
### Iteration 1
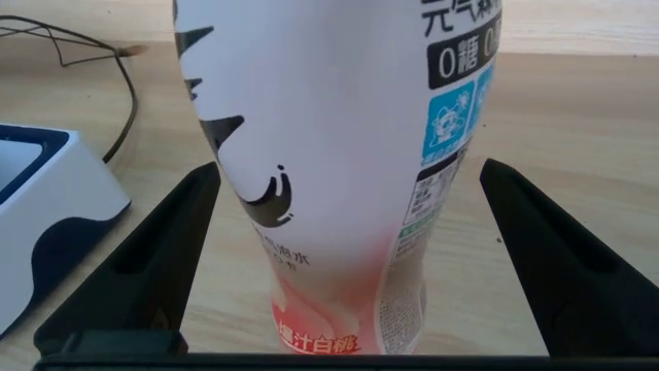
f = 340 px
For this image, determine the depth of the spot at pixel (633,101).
10.6 in
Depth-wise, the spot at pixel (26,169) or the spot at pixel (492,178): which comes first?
The spot at pixel (492,178)
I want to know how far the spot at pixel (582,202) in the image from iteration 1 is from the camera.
8.1 in

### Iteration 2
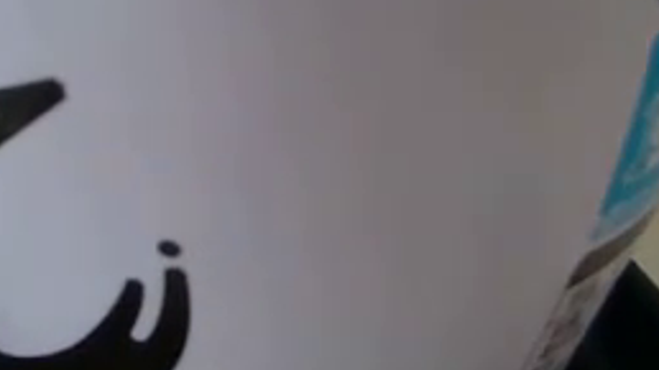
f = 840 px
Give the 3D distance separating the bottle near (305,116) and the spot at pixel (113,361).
1.0 in
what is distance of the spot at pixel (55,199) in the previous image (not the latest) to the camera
7.3 in
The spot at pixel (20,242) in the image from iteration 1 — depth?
6.7 in
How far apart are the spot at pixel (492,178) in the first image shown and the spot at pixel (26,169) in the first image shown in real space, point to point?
9.1 in
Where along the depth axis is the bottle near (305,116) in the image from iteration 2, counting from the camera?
2.2 in
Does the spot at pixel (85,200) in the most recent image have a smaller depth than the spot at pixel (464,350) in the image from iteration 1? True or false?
True
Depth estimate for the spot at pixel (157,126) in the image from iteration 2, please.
2.2 in
